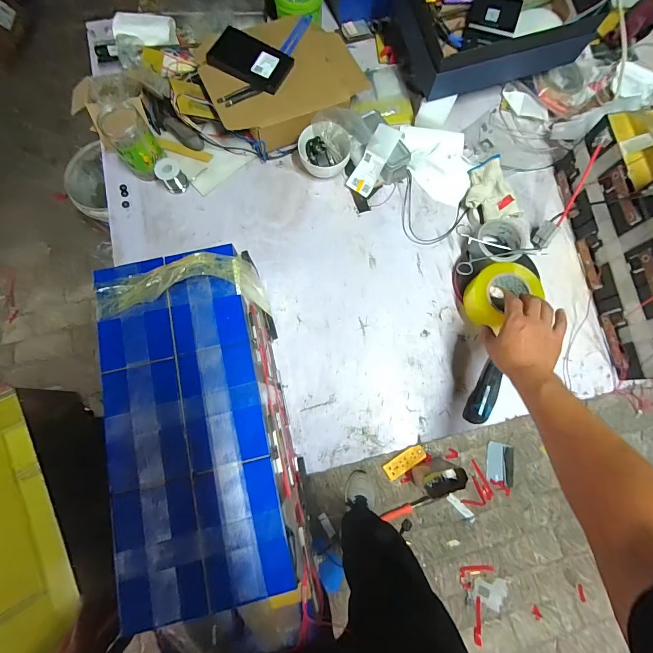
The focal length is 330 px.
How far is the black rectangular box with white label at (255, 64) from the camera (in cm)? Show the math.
Opposite edges: (215, 41), (285, 78)
Actual size ≈ 17.4 cm
Size in pixels = √((285 − 215)² + (78 − 41)²) = 79 px
Depth = focal length × actual size ÷ size in pixels = 330 × 17.4 ÷ 79 = 72.7 cm
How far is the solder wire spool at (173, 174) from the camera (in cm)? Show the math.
Opposite edges: (157, 161), (185, 191)
Actual size ≈ 9.1 cm
Size in pixels = √((185 − 157)² + (191 − 161)²) = 41 px
Depth = focal length × actual size ÷ size in pixels = 330 × 9.1 ÷ 41 = 73.2 cm
